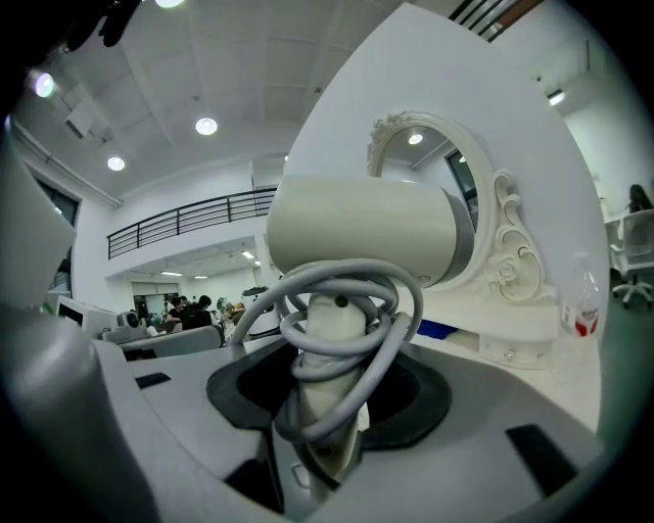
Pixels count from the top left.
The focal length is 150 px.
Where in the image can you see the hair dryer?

(x=358, y=236)

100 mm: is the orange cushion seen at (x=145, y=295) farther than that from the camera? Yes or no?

I'd need a view that shows the orange cushion, and this one doesn't.

